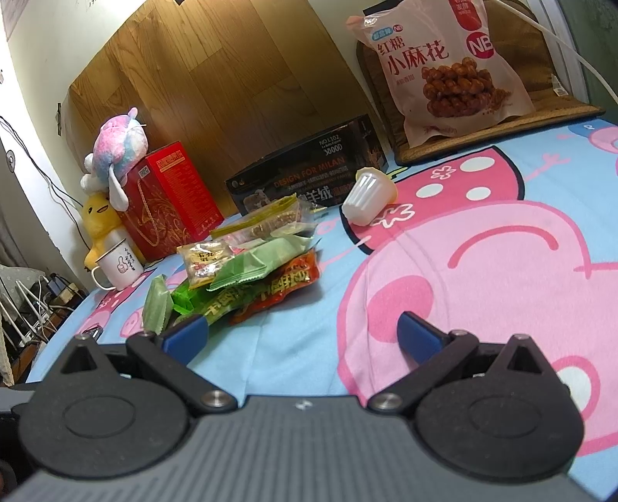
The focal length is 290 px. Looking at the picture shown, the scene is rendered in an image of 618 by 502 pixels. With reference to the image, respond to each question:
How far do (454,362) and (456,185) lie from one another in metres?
0.22

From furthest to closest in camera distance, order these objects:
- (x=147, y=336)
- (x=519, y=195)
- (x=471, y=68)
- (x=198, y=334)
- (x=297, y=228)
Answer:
(x=471, y=68), (x=297, y=228), (x=519, y=195), (x=198, y=334), (x=147, y=336)

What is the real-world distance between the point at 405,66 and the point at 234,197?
310 millimetres

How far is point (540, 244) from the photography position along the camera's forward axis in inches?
5.31

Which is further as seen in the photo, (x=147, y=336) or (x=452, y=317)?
(x=452, y=317)

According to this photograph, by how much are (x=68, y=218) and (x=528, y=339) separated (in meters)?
1.05

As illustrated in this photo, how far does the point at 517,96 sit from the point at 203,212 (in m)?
0.58

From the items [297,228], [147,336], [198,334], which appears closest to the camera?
[147,336]

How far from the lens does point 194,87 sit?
1.521 ft

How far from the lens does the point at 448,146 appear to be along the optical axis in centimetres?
31.0

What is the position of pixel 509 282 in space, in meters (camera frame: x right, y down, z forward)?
(0.111, 0.018, 0.131)

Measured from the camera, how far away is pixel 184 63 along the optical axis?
0.44 m

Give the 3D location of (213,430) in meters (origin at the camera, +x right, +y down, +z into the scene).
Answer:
(-0.018, 0.035, 0.046)

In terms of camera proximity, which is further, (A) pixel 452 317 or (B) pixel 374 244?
(B) pixel 374 244

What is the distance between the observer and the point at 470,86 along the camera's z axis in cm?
29.6

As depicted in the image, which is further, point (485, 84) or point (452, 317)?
point (485, 84)

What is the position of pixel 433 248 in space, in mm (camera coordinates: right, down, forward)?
(86, -2, 187)

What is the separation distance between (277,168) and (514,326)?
29.9 cm

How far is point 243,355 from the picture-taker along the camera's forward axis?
0.622 ft

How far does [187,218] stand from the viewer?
1.635 feet

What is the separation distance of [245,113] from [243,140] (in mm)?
56

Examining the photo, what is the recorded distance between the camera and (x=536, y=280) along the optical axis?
120 millimetres

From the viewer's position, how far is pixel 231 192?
15.05 inches
